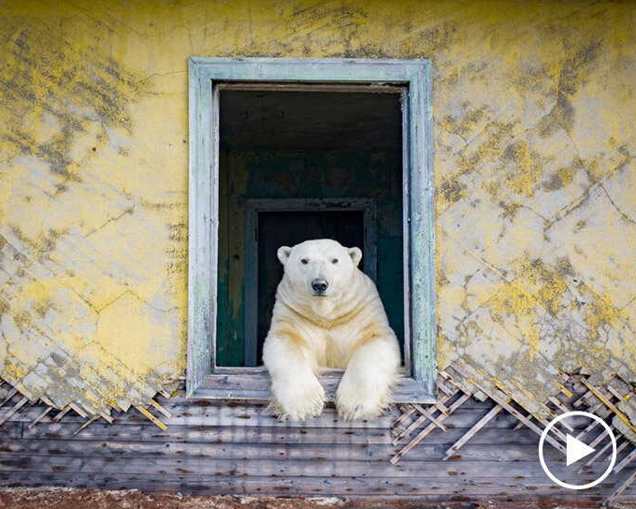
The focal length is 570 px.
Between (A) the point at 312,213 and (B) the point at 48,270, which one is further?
(A) the point at 312,213

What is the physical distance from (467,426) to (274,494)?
109cm

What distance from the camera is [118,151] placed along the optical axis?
3.07 metres

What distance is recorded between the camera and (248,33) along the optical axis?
3097mm

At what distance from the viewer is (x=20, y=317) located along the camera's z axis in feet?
9.99

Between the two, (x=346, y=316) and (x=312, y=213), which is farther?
(x=312, y=213)

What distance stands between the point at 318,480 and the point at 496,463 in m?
0.95

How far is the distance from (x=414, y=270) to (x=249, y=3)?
1.72 m

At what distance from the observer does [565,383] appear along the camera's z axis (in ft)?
9.90

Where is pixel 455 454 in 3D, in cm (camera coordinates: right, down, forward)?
(73, 106, 301)

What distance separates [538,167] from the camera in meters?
3.08

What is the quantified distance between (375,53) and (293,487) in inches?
94.0

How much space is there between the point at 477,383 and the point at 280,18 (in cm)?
225

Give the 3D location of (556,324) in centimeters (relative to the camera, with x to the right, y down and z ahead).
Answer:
(129, 38, 305)

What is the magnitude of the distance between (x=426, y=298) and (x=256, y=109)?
2392 millimetres

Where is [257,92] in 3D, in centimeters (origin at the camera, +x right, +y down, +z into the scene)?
(-45, -121, 420)

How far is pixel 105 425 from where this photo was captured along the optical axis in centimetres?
303

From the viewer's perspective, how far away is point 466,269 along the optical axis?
3.06 m

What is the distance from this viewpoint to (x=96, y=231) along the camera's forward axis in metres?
3.06

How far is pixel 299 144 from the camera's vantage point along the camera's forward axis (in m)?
5.57
